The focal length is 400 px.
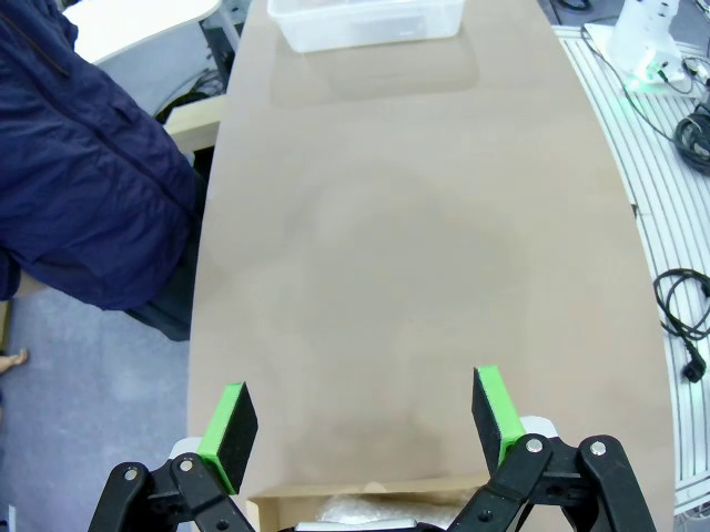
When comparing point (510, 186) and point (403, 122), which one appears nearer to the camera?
point (510, 186)

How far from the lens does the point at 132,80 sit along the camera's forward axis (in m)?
2.102

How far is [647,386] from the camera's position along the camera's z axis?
1.256 feet

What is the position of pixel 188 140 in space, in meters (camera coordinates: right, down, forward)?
(-0.725, -0.562, 1.545)

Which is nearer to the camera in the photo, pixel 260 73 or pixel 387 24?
pixel 387 24

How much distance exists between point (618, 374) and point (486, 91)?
1.443 feet

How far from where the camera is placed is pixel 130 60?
2.194 m

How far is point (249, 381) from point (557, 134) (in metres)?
0.535

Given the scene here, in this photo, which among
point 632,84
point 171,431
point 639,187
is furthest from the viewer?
point 171,431

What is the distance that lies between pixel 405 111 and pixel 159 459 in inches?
60.94

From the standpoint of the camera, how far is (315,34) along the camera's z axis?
0.582 m

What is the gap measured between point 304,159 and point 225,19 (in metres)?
0.849

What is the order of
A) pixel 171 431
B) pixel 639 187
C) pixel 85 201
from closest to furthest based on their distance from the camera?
pixel 85 201, pixel 639 187, pixel 171 431

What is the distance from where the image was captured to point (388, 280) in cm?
47.4

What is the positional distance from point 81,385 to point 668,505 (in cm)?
207.2

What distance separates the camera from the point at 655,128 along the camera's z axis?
614mm

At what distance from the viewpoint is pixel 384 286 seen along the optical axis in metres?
0.472

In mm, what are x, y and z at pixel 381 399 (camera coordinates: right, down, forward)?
(24, 140, 429)

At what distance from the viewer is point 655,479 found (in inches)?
13.42

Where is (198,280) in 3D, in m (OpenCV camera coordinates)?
(-0.215, 0.011, 0.510)

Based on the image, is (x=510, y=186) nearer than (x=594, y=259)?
No

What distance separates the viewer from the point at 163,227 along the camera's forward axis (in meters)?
0.594

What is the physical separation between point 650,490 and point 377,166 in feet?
1.806
